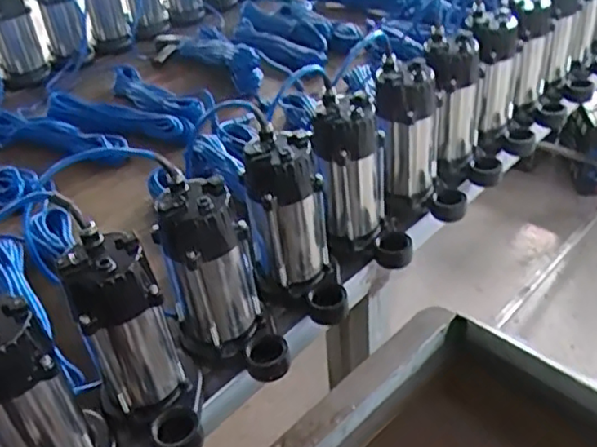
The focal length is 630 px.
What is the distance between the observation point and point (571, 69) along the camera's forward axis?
137.9cm

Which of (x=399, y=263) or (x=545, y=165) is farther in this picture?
(x=545, y=165)

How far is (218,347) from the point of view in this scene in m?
0.802

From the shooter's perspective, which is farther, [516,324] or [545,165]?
[545,165]

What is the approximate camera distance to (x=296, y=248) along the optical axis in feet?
2.862

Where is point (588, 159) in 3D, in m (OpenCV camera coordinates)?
(1.108, -0.245, 2.409)

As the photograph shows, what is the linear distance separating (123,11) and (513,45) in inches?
43.47

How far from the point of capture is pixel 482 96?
1.139 metres

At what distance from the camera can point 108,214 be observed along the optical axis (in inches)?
47.00

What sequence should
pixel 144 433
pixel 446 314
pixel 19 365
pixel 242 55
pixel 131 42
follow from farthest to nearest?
pixel 131 42, pixel 242 55, pixel 446 314, pixel 144 433, pixel 19 365

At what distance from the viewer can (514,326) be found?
1.997 meters

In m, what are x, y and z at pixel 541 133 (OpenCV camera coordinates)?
(0.496, -0.184, 1.285)

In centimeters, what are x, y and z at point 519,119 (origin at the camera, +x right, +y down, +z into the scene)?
(43.3, -20.4, 123.3)

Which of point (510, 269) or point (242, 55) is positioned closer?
point (242, 55)

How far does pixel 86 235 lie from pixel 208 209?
0.133m

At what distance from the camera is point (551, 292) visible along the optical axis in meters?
2.062

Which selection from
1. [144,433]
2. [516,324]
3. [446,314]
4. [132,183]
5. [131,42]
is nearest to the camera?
[144,433]

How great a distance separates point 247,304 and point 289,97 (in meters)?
0.625

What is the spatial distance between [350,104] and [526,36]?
0.481 m

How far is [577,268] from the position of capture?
83.02 inches

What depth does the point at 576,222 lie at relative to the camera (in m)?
2.341

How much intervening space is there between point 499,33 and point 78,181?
85.0 centimetres

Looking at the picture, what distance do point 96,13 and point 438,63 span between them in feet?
3.465
